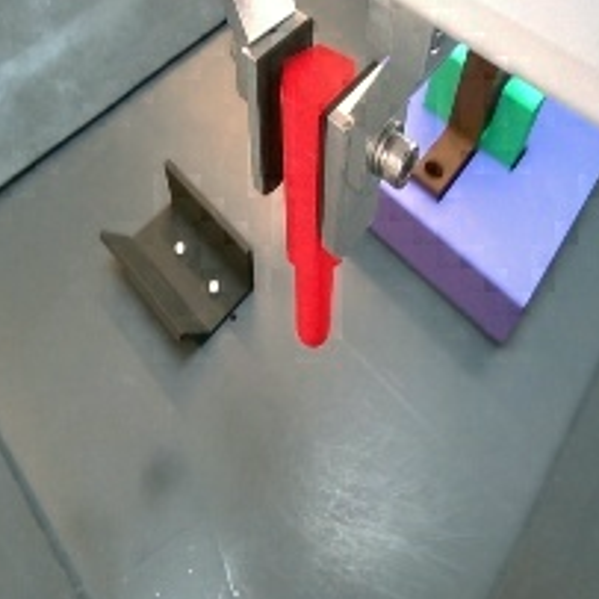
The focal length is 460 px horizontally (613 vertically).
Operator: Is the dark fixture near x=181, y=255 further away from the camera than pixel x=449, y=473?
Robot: yes
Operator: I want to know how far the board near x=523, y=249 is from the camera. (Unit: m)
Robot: approximately 0.406 m
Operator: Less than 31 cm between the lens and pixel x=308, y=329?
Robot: yes
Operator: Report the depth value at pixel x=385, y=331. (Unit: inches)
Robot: approximately 17.0 in
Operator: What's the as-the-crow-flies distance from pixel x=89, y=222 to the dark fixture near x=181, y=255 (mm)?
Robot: approximately 109 mm
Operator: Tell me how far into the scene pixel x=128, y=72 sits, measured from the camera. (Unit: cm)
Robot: approximately 55.4 cm
